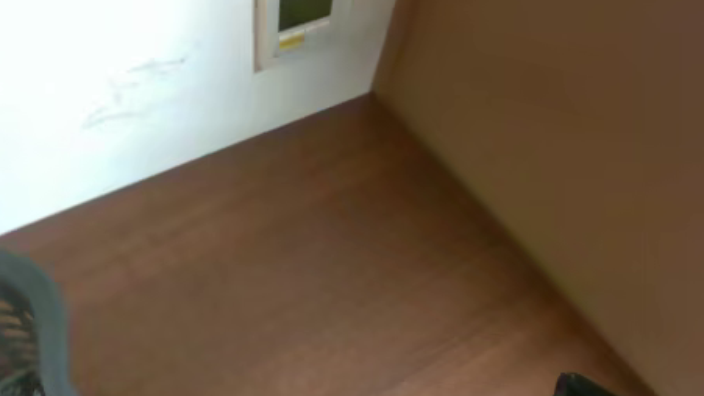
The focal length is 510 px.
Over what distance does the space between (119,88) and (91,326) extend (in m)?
0.29

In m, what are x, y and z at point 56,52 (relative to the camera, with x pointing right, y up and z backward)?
(-0.302, 0.150, -0.492)

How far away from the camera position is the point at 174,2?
0.54 m

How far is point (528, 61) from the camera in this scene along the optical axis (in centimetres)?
64.0

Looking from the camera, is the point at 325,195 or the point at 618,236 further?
the point at 325,195

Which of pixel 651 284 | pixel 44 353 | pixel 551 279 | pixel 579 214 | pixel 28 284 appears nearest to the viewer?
pixel 44 353

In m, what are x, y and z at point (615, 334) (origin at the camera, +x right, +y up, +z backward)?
(0.332, -0.174, -0.671)

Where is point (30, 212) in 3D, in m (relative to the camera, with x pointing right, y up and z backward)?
(-0.424, -0.019, -0.626)

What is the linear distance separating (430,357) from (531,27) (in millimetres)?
412

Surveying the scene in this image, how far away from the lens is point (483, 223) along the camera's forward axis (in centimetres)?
76.4

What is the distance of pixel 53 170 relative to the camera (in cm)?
59.9

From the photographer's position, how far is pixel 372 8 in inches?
29.09

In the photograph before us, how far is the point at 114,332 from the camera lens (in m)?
0.57

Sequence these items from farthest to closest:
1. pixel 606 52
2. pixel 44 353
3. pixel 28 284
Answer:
pixel 606 52, pixel 28 284, pixel 44 353

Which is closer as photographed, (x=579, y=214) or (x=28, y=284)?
(x=28, y=284)

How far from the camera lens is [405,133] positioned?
2.783ft

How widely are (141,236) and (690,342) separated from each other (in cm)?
66.8

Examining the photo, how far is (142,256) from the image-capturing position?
63.7 centimetres

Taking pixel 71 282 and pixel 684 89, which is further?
pixel 71 282

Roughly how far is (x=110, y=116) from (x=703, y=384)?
752mm

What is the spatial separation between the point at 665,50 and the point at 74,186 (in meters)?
0.69

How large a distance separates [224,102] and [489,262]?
1.418ft

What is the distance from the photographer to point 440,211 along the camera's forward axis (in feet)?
2.51
